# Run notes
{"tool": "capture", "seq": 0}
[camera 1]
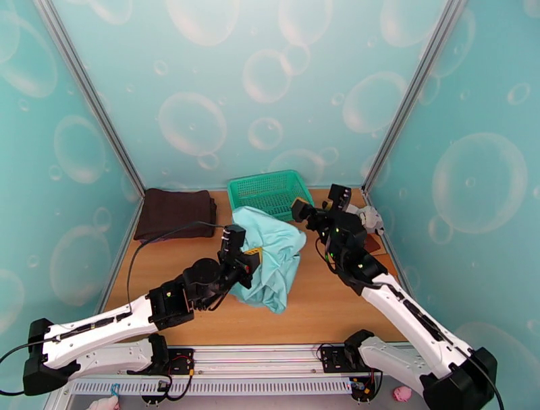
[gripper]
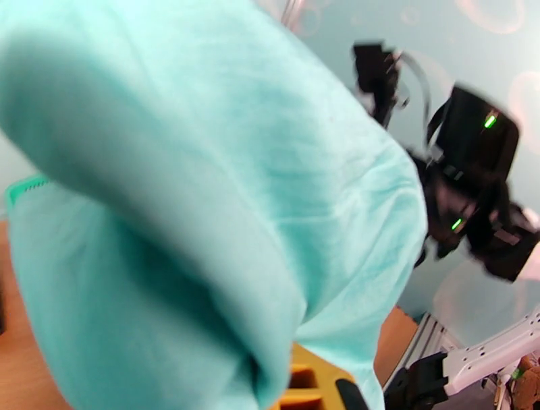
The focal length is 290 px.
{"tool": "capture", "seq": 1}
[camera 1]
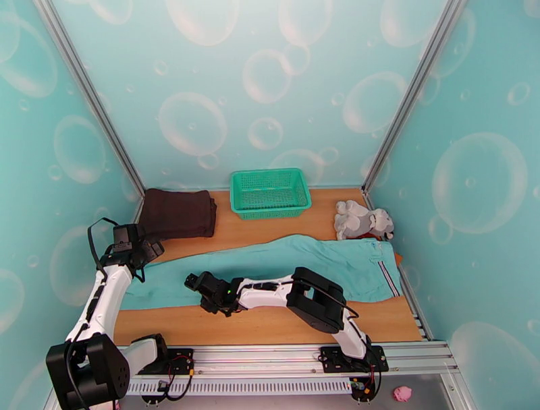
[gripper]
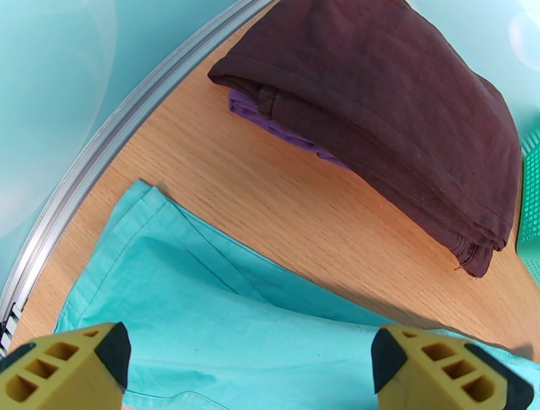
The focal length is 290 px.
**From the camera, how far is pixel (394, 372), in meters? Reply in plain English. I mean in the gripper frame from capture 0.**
It's roughly 0.425 m from the lens.

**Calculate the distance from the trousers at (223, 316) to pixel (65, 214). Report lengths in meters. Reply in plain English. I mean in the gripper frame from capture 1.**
I get 0.201 m.

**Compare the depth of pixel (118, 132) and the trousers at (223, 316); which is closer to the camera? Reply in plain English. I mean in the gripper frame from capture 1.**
Pretty sure it's the trousers at (223, 316).

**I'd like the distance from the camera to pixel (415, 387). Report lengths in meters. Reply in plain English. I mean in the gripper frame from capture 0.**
The depth is 0.286 m.

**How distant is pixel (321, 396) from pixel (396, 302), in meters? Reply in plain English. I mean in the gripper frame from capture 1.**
It's about 0.113 m.

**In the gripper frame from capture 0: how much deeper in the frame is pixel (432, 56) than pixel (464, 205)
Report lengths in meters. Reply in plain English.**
About 0.306 m.

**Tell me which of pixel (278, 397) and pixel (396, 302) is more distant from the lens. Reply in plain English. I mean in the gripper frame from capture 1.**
My answer is pixel (396, 302).

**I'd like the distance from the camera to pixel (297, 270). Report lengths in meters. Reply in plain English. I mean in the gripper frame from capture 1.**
0.229 m from the camera.

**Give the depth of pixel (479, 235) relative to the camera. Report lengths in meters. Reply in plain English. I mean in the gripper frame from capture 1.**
About 0.208 m.

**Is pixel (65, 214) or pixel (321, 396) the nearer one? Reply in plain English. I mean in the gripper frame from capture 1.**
Should be pixel (321, 396).

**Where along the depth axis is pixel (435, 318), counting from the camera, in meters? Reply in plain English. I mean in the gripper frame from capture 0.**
I'd say 0.575 m.

